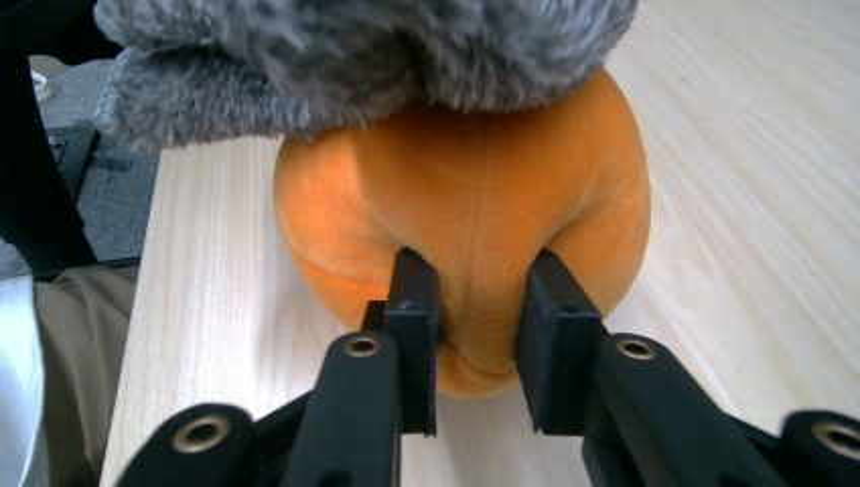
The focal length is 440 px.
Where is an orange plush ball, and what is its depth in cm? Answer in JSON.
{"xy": [475, 187], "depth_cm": 8.1}
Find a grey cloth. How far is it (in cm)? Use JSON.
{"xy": [339, 47], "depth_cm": 7.6}
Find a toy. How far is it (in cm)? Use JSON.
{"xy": [355, 74], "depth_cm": 7.8}
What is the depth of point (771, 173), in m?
0.257
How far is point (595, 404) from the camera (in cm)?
7.3
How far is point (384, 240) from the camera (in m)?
0.094
